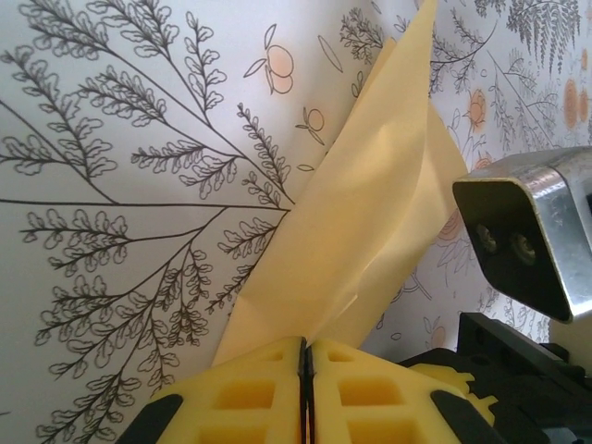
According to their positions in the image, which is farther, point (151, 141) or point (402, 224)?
point (402, 224)

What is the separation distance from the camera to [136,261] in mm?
81

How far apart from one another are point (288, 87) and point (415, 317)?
4.36 inches

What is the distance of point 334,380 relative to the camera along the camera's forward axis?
0.068 m

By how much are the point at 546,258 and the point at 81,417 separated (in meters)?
0.113

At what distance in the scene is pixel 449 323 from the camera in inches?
6.99

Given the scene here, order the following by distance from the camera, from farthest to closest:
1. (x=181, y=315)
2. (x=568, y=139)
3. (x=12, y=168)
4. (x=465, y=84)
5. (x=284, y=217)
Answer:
(x=568, y=139)
(x=465, y=84)
(x=284, y=217)
(x=181, y=315)
(x=12, y=168)

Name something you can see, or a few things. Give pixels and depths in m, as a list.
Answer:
- paper (370, 204): 0.128 m

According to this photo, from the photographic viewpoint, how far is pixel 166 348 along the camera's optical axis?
0.087 m

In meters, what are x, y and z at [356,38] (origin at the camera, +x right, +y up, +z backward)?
(0.020, 0.064, -0.125)

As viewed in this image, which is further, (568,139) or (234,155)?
(568,139)

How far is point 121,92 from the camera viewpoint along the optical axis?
3.05 inches

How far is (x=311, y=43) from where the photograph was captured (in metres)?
0.112

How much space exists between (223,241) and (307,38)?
6.8cm

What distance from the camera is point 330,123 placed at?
0.119 meters

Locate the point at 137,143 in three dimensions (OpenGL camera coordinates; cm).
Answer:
(-3.6, 1.8, -8.0)

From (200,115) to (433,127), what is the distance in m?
0.108

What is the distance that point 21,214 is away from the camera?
67 mm
